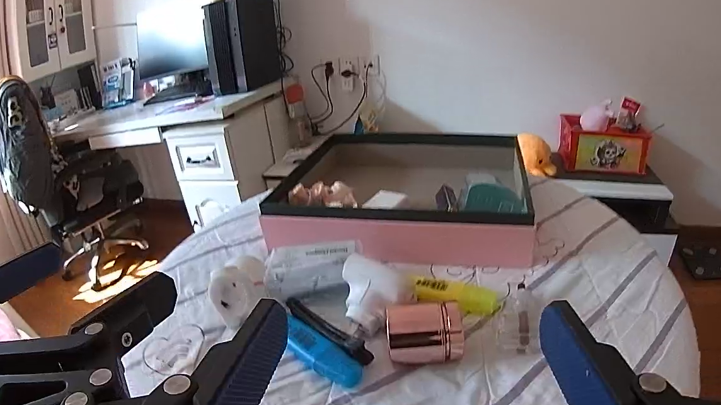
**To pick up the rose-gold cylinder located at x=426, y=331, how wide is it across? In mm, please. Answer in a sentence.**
The width of the rose-gold cylinder located at x=426, y=331 is 50 mm.

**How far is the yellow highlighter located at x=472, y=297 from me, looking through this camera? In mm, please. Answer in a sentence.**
The yellow highlighter located at x=472, y=297 appears at a camera distance of 306 mm.

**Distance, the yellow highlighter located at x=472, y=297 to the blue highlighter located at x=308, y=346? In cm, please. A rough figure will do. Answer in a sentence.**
A straight line from the yellow highlighter located at x=472, y=297 to the blue highlighter located at x=308, y=346 would be 13 cm long.

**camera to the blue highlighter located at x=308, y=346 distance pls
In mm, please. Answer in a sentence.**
The blue highlighter located at x=308, y=346 is at a depth of 263 mm.

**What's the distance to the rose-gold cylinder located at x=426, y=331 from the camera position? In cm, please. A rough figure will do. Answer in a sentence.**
Looking through the camera, the rose-gold cylinder located at x=426, y=331 is about 25 cm away.

